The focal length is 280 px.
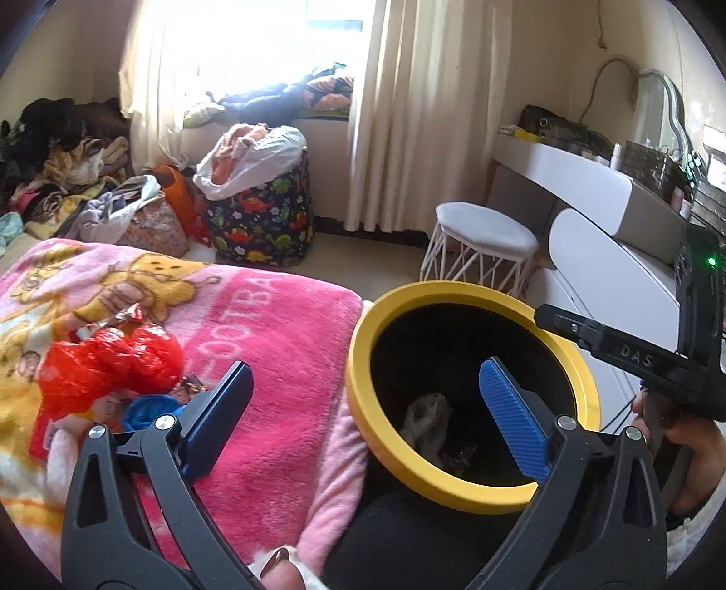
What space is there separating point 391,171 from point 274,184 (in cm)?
53.0

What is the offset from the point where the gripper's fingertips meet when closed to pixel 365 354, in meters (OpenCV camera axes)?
(0.002, 0.021, 0.102)

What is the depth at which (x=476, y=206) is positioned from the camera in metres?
0.910

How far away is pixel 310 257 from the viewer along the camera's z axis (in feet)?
4.405

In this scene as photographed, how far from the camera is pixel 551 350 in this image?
0.280 m

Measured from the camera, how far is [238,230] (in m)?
1.092

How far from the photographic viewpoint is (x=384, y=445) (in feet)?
0.531

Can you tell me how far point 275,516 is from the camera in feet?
0.450

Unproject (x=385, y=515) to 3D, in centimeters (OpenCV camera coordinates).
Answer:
(1.6, 16.0, 14.9)

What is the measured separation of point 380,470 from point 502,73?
1.441m

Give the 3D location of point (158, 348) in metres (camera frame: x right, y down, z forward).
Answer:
(-0.174, 0.051, 0.188)

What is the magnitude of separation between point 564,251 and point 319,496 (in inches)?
30.48

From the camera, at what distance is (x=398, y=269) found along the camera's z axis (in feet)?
4.417

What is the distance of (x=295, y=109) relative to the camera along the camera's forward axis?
3.793 feet

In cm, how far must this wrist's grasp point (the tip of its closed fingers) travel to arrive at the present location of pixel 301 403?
11.9

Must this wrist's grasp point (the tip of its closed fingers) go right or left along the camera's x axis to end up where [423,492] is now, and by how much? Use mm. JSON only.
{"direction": "right", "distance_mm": 39}

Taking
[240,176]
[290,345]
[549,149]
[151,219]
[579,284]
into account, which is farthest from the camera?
[151,219]

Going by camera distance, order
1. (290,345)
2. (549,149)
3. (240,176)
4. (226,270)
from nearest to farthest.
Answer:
(290,345), (226,270), (549,149), (240,176)

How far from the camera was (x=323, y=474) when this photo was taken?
0.577 feet

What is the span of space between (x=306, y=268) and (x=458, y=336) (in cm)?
100.8

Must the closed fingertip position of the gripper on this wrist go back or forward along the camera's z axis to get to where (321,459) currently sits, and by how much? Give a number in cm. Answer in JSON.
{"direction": "forward", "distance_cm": 5.6}

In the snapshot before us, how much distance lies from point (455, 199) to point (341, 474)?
1280 mm

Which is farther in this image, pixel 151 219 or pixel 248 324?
pixel 151 219

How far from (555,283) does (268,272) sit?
2.359ft

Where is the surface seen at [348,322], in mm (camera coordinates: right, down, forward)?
(-17, 39, 318)

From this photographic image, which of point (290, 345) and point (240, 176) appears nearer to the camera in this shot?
point (290, 345)

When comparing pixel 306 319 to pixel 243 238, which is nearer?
pixel 306 319
